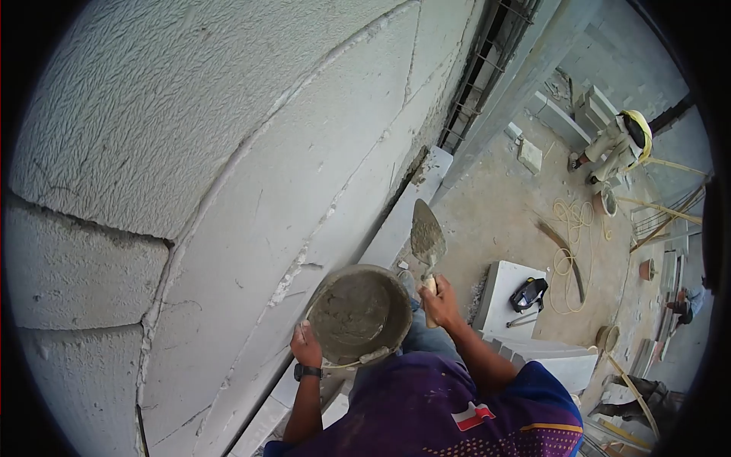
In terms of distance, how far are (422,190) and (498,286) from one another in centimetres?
77.6

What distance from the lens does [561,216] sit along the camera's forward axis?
54.05 inches

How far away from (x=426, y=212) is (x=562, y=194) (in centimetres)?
172.4

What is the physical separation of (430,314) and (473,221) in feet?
3.650

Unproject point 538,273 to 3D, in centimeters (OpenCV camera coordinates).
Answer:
(105.5, 24.8, 112.9)

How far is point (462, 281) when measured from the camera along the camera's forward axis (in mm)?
1346

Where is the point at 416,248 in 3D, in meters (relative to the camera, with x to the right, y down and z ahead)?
(0.127, 0.039, 0.583)

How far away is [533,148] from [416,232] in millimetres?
1582

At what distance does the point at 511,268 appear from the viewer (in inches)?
45.20

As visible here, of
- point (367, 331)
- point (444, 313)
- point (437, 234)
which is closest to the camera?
point (444, 313)

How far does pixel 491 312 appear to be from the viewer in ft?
3.707

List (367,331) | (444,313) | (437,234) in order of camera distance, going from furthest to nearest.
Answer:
1. (367,331)
2. (437,234)
3. (444,313)

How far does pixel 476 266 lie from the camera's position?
1.357 m

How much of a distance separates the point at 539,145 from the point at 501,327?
4.953 ft

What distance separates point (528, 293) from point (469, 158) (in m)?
1.014

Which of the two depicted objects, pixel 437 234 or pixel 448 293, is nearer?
pixel 448 293

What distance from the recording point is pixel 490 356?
0.372 metres

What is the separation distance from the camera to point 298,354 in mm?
486

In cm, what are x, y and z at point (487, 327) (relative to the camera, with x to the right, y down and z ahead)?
(67.9, 52.7, 110.5)

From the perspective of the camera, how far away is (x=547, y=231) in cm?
137.3

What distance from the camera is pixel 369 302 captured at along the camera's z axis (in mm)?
702

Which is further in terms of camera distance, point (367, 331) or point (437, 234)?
point (367, 331)
